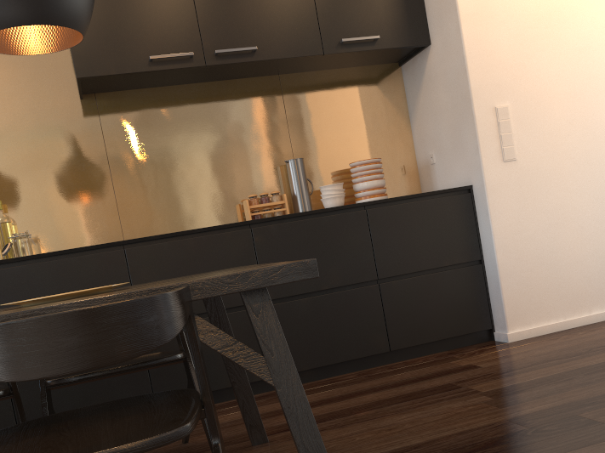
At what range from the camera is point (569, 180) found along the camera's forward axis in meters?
4.18

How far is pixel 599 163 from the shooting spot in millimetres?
4232

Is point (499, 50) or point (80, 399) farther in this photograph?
point (499, 50)

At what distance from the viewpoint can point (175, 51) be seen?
4.07 meters

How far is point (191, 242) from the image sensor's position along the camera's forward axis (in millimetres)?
3793

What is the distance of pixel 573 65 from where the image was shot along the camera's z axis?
13.9 feet

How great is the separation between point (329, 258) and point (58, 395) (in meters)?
1.49

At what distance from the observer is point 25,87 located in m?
4.34

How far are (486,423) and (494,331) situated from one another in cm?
171

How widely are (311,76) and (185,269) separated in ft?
5.31

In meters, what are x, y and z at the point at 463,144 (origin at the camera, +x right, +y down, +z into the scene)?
(0.90, -0.45, 4.22)

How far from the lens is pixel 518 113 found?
4.12 meters

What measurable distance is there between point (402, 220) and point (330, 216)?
41cm

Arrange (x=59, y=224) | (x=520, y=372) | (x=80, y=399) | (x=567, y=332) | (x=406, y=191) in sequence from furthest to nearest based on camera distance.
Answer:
1. (x=406, y=191)
2. (x=59, y=224)
3. (x=567, y=332)
4. (x=80, y=399)
5. (x=520, y=372)

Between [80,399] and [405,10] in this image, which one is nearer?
[80,399]

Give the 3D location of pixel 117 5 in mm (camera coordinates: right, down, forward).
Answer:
(-927, -1108, 4021)

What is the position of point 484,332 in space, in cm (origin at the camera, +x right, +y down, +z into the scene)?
(103, 60, 419)

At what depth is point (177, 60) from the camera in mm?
4073

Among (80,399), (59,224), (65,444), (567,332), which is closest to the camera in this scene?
(65,444)

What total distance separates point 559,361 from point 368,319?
1068 mm

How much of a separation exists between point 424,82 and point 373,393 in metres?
2.08

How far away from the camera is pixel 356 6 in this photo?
4333 mm
